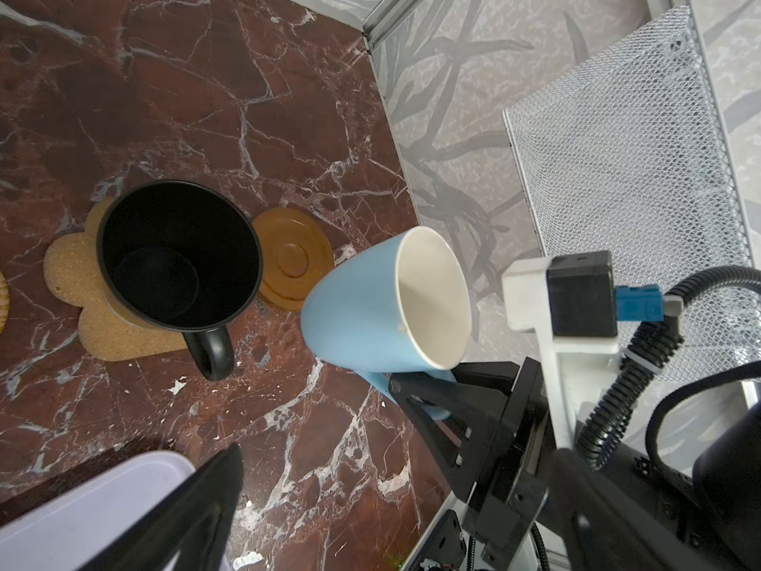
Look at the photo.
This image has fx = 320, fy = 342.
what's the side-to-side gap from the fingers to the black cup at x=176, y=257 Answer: Left 0.185 m.
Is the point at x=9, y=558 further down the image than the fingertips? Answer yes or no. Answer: Yes.
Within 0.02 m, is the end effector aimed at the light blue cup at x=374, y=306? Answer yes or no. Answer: Yes.
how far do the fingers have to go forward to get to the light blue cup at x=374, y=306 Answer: 0.093 m.
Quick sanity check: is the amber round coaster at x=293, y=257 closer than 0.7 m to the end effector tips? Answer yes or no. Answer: Yes.
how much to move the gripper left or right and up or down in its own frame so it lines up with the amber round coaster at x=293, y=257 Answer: Left 0.111 m / down 0.050 m.
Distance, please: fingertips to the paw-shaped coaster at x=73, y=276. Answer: 0.277 m.
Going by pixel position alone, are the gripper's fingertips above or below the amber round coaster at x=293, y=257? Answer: Below.
